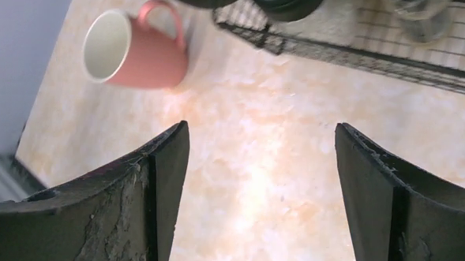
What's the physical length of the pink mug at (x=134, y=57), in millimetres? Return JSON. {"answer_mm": 117}
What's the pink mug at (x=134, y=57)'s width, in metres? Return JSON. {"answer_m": 0.082}
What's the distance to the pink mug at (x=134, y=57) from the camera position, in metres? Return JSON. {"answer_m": 0.362}
